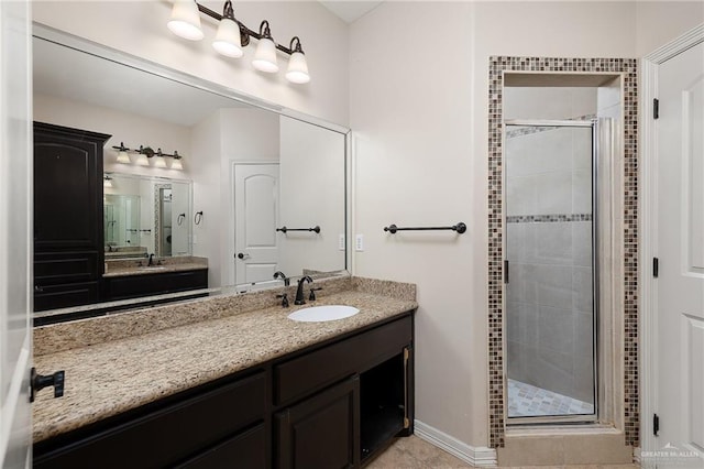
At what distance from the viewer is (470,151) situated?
1.78 meters

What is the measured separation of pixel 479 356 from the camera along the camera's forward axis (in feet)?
5.84

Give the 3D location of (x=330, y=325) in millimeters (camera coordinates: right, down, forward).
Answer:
(-100, 425, 1512)

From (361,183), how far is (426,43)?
94 cm

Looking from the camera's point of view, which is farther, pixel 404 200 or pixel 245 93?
pixel 404 200

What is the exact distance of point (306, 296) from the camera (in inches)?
80.5

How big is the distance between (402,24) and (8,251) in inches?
89.0

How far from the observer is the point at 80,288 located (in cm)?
124

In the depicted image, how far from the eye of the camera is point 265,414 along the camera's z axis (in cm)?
121

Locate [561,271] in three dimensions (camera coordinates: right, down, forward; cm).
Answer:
(150, 26, 231)

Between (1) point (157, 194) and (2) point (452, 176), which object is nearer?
(1) point (157, 194)

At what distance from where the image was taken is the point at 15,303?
1.79 ft

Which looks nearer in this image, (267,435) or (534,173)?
(267,435)

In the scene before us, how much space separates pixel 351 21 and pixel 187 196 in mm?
1735

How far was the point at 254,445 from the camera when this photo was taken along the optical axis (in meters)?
1.16

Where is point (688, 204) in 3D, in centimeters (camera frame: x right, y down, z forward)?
(160, -14, 154)

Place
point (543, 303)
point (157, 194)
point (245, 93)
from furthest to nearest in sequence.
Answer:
1. point (543, 303)
2. point (245, 93)
3. point (157, 194)

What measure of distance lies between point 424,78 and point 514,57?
49cm

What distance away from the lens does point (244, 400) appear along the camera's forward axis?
1.13m

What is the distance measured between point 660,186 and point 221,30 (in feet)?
7.56

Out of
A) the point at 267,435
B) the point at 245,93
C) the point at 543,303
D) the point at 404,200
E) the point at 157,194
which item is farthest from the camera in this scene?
the point at 543,303

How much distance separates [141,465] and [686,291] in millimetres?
2300

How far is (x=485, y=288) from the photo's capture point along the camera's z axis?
1771 millimetres
